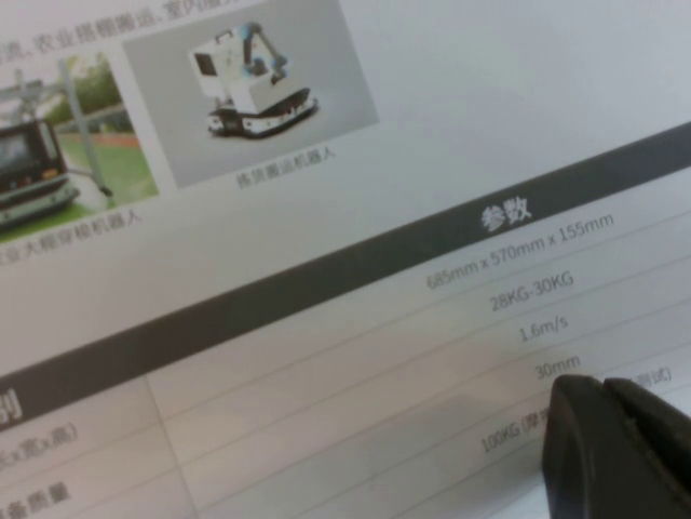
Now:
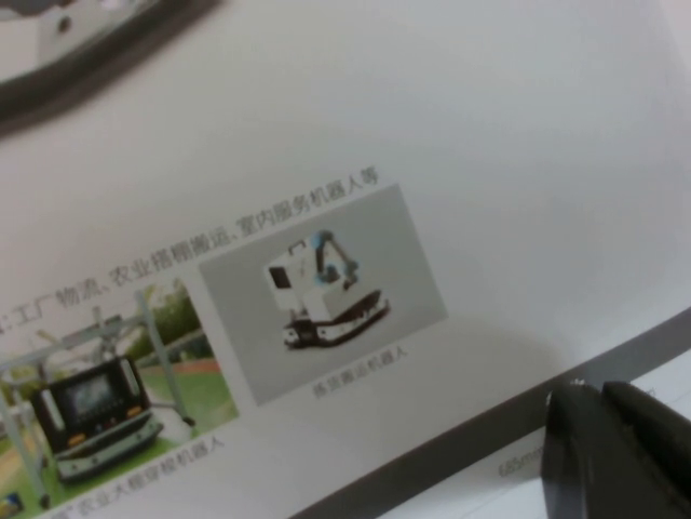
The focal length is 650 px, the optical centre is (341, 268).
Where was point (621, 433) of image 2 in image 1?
on the gripper
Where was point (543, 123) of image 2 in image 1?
out of view
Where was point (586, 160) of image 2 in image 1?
out of view
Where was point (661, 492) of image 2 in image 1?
on the gripper
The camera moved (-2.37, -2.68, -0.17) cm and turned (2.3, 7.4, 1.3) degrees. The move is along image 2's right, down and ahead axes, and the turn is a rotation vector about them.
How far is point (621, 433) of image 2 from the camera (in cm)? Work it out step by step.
Same point in image 1: it moves with the camera, so can't triangulate
Depth ≈ 9.1 cm
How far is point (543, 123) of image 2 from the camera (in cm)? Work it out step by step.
Same point in image 1: out of view, so can't triangulate
Depth ≈ 12.0 cm
